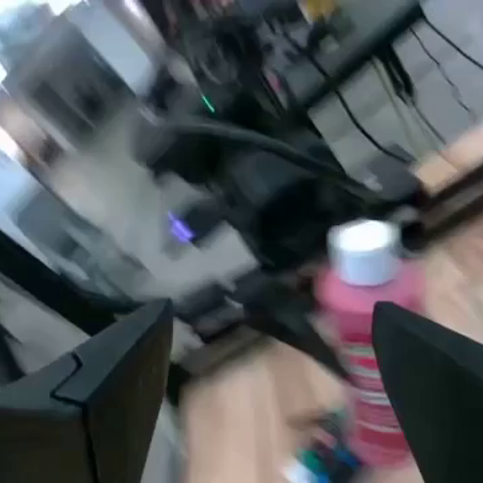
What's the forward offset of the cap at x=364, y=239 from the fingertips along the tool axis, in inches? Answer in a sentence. The approach-axis offset between the TCP and the cap at x=364, y=239 is 3.9 inches.
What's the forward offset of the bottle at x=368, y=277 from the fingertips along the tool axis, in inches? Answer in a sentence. The approach-axis offset between the TCP and the bottle at x=368, y=277 is 3.7 inches.
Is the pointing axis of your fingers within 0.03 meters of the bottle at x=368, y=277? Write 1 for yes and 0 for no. 0
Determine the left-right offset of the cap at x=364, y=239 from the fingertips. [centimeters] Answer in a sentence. Compared with the fingertips, the cap at x=364, y=239 sits off to the side by 5.2 centimeters right.
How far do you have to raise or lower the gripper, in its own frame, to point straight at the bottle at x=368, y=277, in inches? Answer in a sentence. For the arm to point straight at the bottle at x=368, y=277, its up/down shift in the gripper's frame is 1.3 inches down.
